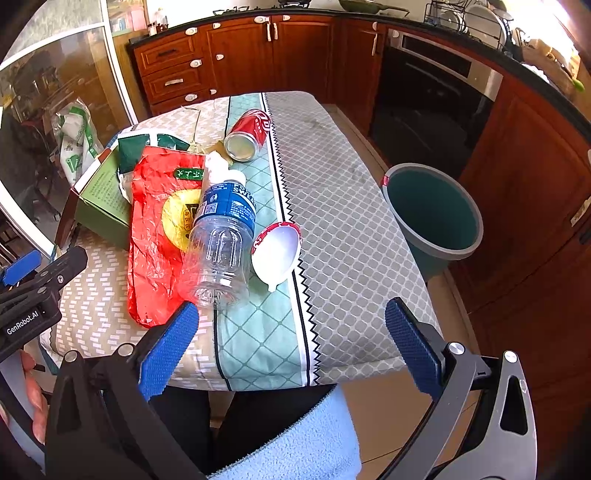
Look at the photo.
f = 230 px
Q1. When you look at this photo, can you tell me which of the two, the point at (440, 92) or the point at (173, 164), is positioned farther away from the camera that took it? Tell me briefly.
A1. Looks like the point at (440, 92).

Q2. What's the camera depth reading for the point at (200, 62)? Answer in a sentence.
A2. The point at (200, 62) sits about 95.7 cm away.

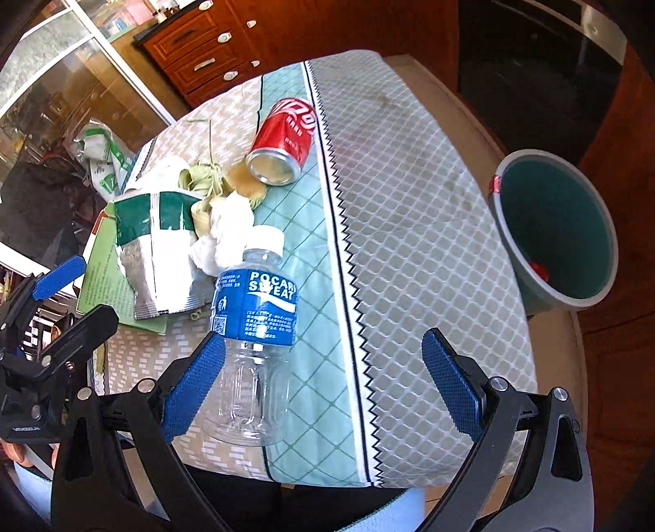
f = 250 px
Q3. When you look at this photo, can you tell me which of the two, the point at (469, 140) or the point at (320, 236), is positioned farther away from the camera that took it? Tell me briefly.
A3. Looks like the point at (469, 140).

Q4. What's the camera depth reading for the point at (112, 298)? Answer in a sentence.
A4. The point at (112, 298) sits about 16.6 cm away.

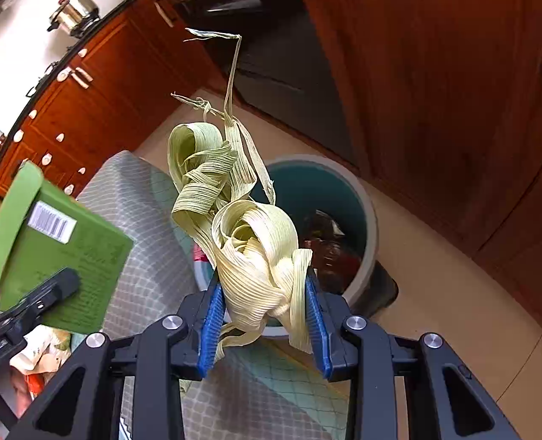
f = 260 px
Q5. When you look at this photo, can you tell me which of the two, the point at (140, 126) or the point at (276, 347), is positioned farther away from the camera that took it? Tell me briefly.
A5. Looks like the point at (140, 126).

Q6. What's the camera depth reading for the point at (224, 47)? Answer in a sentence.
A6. The point at (224, 47) sits about 64.9 cm away.

